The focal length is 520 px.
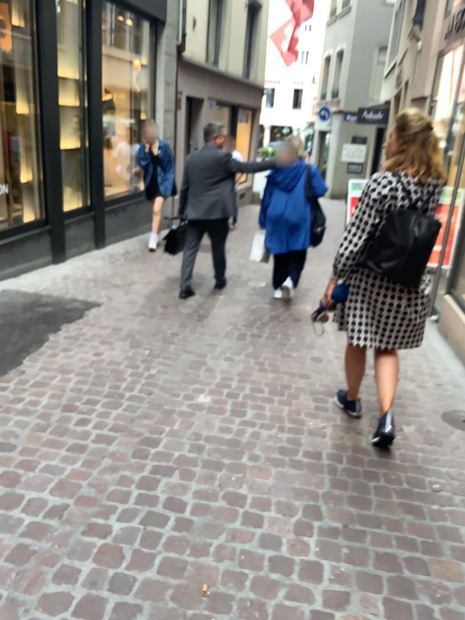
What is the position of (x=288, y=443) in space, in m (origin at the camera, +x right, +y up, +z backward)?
(0.29, -0.72, -2.67)

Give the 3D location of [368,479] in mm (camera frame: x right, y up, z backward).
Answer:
(636, -822, -2428)

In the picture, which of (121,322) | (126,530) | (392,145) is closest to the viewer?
(126,530)

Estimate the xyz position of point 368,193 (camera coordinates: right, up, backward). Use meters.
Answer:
(0.63, 0.51, -2.41)

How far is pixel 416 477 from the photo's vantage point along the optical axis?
2480 millimetres

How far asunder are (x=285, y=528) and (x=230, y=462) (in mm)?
493

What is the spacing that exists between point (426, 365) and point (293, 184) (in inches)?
79.9

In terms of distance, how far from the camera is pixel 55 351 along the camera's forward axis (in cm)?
356

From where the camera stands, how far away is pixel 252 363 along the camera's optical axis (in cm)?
367

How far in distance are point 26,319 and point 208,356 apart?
1514 mm

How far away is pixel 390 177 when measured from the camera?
2.41 meters

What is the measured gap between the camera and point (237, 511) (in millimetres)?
2115

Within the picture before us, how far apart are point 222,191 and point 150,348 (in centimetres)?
190

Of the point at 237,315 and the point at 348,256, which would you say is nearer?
the point at 348,256

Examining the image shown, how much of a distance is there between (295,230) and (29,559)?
12.3 ft

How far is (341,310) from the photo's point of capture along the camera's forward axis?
2.62 m

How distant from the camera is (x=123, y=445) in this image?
2521 mm

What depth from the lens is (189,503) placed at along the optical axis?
7.00 feet

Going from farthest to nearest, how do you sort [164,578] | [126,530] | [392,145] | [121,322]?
1. [121,322]
2. [392,145]
3. [126,530]
4. [164,578]

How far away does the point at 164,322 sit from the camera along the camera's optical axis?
4.41 meters

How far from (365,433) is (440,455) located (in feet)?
1.28

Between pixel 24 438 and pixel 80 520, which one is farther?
pixel 24 438
